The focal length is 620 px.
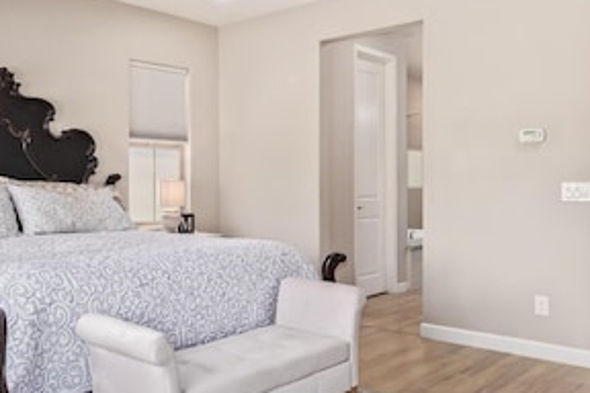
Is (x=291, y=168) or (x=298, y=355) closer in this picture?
(x=298, y=355)

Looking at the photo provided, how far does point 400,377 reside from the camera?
401 cm

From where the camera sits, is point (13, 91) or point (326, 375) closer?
point (326, 375)

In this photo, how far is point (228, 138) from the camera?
6.19 meters

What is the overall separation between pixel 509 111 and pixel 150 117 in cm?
289

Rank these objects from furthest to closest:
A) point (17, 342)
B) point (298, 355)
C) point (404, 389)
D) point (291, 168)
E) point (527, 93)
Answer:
point (291, 168), point (527, 93), point (404, 389), point (298, 355), point (17, 342)

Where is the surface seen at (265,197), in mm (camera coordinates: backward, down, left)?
(-5947, 8, 310)

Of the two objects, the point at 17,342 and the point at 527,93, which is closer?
the point at 17,342

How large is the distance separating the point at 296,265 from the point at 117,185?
7.52 feet

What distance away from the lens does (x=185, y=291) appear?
110 inches

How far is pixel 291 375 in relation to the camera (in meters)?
2.63

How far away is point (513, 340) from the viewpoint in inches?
183

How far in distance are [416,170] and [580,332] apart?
13.6 ft

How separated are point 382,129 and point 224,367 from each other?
15.9 ft

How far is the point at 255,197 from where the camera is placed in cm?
601

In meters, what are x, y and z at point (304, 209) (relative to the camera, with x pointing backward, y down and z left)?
(-5.71, 0.12, -0.05)

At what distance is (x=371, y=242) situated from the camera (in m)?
6.73

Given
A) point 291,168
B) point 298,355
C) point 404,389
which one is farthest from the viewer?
point 291,168

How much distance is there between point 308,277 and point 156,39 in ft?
10.1

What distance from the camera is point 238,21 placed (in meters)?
6.04

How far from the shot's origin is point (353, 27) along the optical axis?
5.31m

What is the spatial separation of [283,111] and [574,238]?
2.55m

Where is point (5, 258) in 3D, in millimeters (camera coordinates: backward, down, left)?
(-2626, 286, 1312)
